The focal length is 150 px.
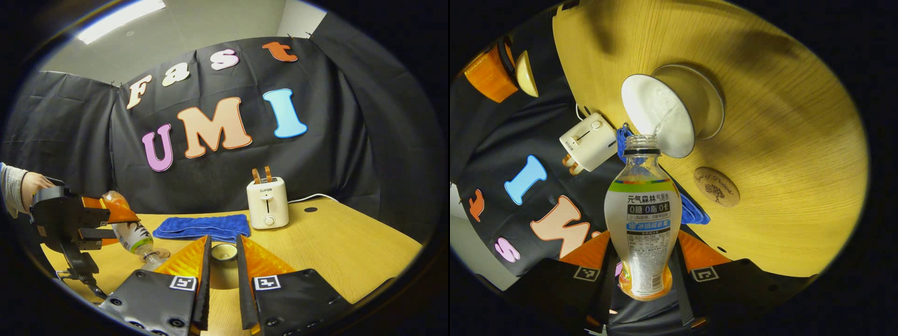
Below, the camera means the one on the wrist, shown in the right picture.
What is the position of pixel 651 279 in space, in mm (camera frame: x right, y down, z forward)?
(-13, 108, 93)

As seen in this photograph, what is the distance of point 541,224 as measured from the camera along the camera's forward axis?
1.571ft

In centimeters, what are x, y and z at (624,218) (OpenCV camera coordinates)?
(-3.0, 3.7, 8.6)

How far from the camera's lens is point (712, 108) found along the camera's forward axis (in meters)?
0.106

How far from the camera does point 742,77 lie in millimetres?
79

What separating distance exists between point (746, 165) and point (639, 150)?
0.111 m

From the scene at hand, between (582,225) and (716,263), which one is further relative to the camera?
(582,225)

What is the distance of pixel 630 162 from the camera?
4.08 inches

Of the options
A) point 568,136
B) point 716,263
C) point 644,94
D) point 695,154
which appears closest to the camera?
point 716,263

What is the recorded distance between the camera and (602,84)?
0.241 metres

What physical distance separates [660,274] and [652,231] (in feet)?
0.192

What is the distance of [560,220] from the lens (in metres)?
0.520

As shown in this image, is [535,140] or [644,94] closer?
[644,94]

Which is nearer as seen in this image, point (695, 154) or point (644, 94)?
point (644, 94)

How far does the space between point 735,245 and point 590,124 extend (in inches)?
24.24

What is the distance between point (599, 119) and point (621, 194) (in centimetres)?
38.5

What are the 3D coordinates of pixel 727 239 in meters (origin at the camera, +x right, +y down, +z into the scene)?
(0.176, 0.241, 0.390)

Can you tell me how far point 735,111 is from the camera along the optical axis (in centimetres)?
10.8

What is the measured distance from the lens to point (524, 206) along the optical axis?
1.507 ft

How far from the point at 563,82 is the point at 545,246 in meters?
0.977

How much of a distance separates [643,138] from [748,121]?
0.281 ft

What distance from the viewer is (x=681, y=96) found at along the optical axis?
8.1 cm

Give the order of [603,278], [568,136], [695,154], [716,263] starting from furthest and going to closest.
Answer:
[568,136] → [695,154] → [716,263] → [603,278]
